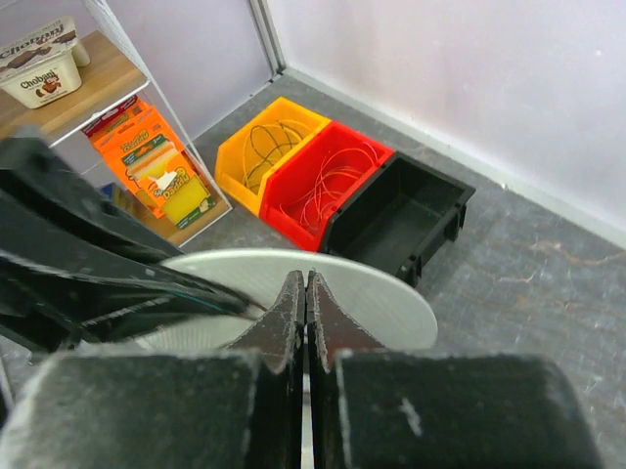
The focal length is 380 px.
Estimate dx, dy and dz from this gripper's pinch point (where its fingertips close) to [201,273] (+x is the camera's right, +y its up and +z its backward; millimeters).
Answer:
(-51, 0, -36)

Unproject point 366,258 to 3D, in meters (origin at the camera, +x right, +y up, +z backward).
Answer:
(0.076, -0.032, -0.528)

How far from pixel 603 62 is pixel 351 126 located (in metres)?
0.378

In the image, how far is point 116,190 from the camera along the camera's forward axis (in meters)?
0.620

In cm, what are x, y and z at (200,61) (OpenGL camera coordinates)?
(-22.0, 34.5, -75.2)

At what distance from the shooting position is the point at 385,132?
66.0 cm

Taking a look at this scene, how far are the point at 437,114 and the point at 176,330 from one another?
1.773ft

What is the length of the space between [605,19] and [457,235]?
0.265 meters

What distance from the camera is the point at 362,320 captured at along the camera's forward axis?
0.212 metres

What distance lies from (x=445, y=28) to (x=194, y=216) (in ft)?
1.478

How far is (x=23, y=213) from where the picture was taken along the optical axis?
5.86 inches

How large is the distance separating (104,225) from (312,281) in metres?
0.104

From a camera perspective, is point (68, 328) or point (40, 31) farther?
point (40, 31)

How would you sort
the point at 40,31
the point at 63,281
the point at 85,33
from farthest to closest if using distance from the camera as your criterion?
the point at 85,33 > the point at 40,31 > the point at 63,281

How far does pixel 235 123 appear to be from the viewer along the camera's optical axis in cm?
77.7

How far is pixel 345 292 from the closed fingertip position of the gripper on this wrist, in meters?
0.048

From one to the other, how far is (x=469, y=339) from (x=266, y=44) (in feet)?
2.320

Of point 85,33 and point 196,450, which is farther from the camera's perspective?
point 85,33

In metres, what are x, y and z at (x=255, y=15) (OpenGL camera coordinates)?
(-0.112, 0.445, -0.767)

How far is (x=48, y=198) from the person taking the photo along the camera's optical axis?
0.157 m

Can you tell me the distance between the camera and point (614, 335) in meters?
0.413

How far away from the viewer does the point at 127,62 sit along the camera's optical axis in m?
0.461

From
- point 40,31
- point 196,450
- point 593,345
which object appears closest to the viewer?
point 196,450

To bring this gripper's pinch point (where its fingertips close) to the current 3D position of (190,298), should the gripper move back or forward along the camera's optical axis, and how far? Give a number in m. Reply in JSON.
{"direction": "forward", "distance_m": 0.040}

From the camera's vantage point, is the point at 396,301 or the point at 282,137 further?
the point at 282,137

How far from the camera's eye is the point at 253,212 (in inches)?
23.06

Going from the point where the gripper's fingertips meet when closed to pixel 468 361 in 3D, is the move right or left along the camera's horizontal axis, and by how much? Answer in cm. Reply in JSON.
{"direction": "right", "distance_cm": 1.6}
